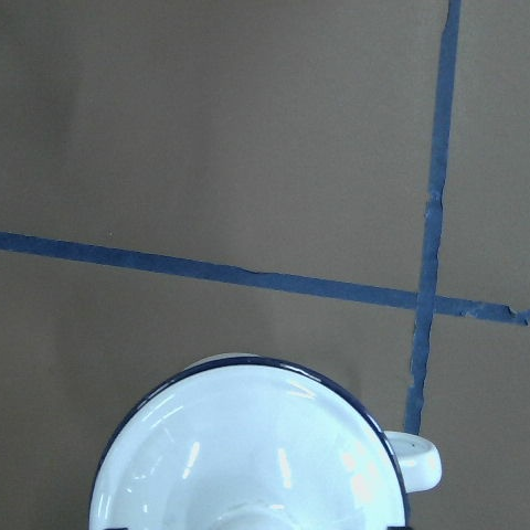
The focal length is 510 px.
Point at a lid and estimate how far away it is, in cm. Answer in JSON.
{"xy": [245, 442], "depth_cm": 17.1}
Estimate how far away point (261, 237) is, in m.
0.283
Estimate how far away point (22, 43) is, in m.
0.291
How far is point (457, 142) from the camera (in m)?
0.287
